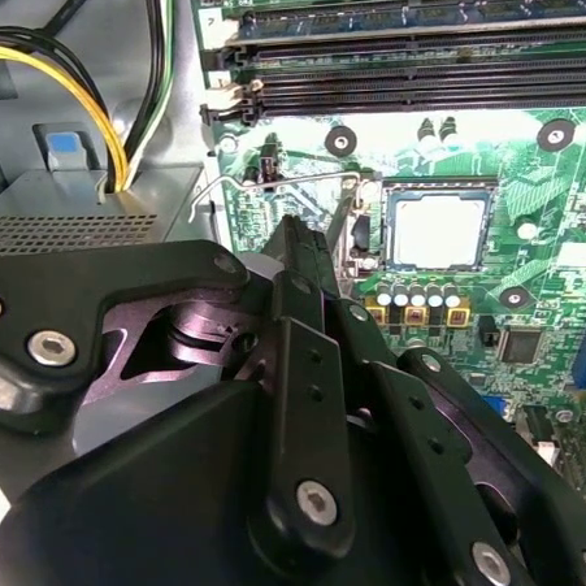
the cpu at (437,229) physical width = 4 centimetres
